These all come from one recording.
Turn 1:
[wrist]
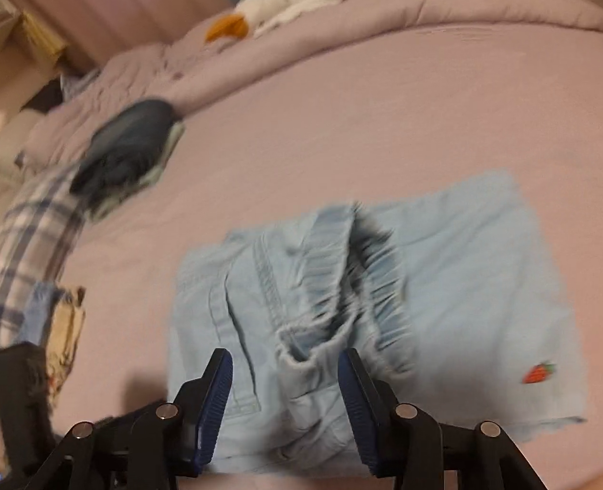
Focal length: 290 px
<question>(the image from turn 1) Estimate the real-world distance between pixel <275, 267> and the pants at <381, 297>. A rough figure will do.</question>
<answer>around 6 centimeters</answer>
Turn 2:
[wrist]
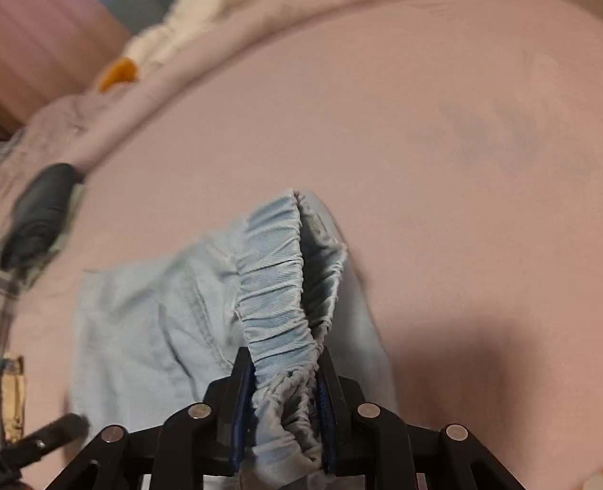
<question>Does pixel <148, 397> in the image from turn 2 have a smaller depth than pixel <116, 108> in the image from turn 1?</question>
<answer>yes</answer>
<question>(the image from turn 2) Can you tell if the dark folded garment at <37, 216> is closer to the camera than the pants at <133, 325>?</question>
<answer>no</answer>
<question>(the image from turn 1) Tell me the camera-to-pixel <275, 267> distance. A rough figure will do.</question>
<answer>around 16 centimeters</answer>
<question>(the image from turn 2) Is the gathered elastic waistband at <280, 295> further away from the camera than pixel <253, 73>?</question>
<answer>no</answer>
